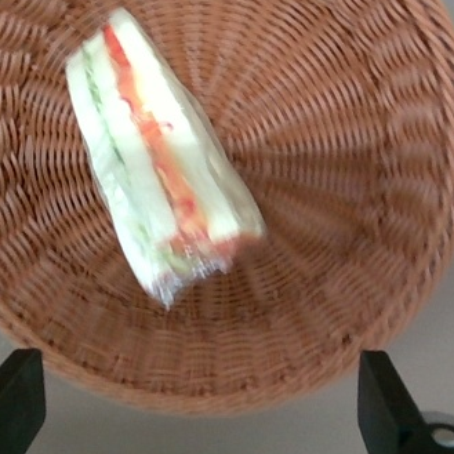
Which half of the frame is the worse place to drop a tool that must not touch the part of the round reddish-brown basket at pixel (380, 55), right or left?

Right.

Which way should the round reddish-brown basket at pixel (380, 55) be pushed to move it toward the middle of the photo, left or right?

Left.

